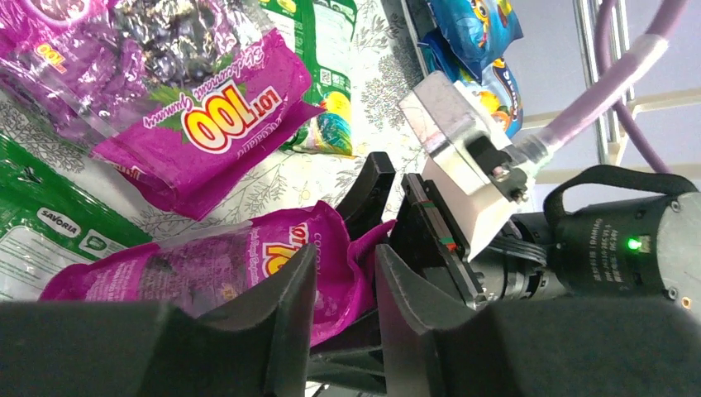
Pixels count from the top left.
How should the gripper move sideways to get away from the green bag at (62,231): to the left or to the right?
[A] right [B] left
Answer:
A
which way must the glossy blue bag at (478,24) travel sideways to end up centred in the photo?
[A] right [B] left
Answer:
B
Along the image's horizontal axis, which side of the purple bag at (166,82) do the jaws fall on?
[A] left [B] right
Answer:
B
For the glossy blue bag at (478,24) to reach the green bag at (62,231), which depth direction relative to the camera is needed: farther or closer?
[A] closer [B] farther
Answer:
A
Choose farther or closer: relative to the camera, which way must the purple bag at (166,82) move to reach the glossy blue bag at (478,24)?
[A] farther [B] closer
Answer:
A
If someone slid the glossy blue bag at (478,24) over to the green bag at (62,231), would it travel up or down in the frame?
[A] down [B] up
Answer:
A
